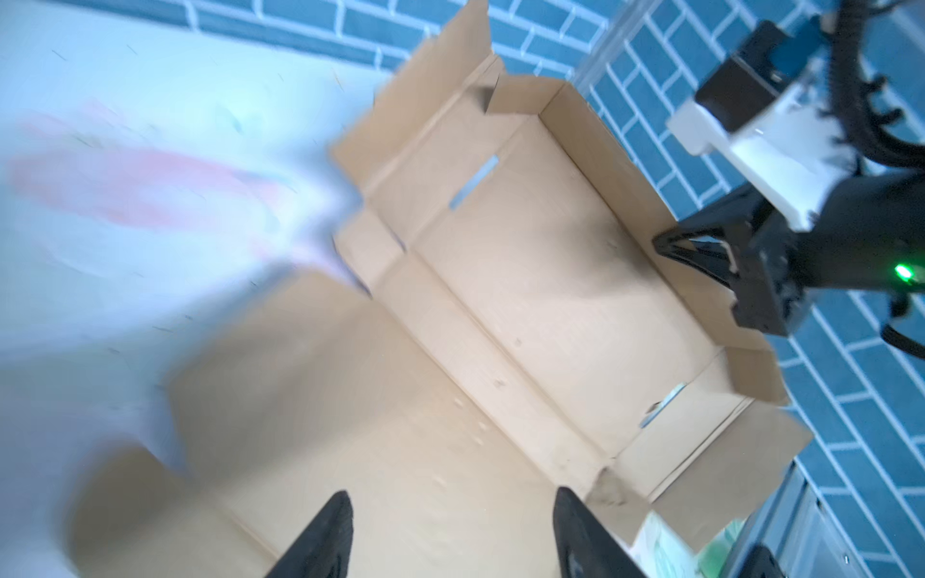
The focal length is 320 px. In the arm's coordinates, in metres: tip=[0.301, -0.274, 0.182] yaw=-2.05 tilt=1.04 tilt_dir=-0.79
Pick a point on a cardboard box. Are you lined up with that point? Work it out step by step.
Cardboard box: at (448, 394)
Where the gripper would land if it went straight down: (334, 505)
Gap right in the image: about 0.084 m
Gap up in the image: about 0.080 m
Image right, in the arm's axes = (cos(yaw), sin(yaw)) = (cos(-2.05), sin(-2.05)) = (-0.461, -0.887)
Image up, in the arm's axes = (-sin(yaw), cos(yaw)) = (0.887, -0.461)
Move = gap right * image right + gap up * image up = 0.084 * (-0.461, -0.887) + 0.080 * (0.887, -0.461) = (0.032, -0.111) m
Target = tip + move = (0.301, -0.274) + (0.032, -0.111) = (0.333, -0.385) m
Length of the move = sqrt(0.032^2 + (-0.111)^2) = 0.116 m
Lined up (within 0.02 m)? 0.116 >= 0.02, so no
